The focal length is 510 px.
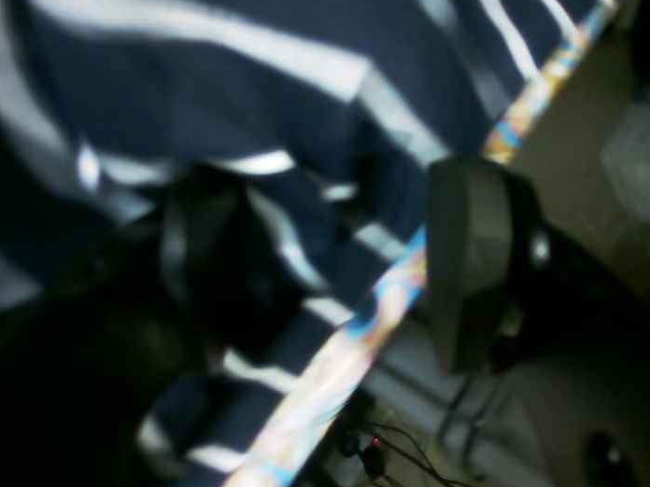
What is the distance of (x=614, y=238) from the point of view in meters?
1.607

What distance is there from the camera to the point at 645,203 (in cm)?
154.7

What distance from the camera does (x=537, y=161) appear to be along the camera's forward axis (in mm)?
1350

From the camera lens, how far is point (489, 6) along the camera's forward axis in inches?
7.99
